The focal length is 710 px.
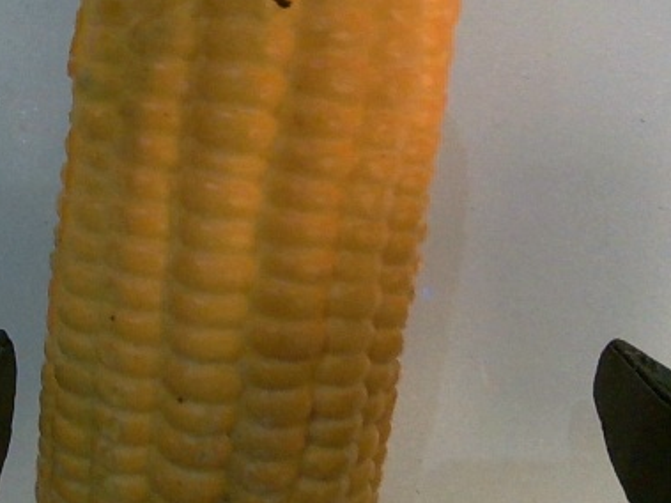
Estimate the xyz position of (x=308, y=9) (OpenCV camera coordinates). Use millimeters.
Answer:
(-3, -26, 74)

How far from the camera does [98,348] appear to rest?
0.262 feet

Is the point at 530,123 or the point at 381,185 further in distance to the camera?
the point at 530,123

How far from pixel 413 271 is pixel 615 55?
0.071 m

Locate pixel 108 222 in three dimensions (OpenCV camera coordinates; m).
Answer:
(-0.026, -0.003, 0.078)

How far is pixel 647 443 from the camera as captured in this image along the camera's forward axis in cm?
9.6

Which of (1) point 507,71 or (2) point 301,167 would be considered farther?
(1) point 507,71

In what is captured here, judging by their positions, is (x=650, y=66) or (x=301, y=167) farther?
(x=650, y=66)

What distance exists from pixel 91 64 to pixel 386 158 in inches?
1.41

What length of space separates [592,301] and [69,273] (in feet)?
0.326

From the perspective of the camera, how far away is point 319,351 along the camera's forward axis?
8.1 cm

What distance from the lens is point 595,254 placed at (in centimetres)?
13.9

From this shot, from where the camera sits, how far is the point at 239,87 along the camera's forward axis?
74 mm

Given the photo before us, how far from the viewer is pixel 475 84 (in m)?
0.129

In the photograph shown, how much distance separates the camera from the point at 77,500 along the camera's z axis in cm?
8.5

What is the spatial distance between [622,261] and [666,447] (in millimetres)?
54

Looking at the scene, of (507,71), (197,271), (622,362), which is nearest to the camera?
(197,271)

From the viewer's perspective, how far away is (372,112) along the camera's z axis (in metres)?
0.079

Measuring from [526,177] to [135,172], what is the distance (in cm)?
8.1

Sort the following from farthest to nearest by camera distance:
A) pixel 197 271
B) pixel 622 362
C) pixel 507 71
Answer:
pixel 507 71 → pixel 622 362 → pixel 197 271

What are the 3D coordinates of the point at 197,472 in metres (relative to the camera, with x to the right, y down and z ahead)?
(-0.016, 0.025, 0.080)

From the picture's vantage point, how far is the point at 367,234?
82mm
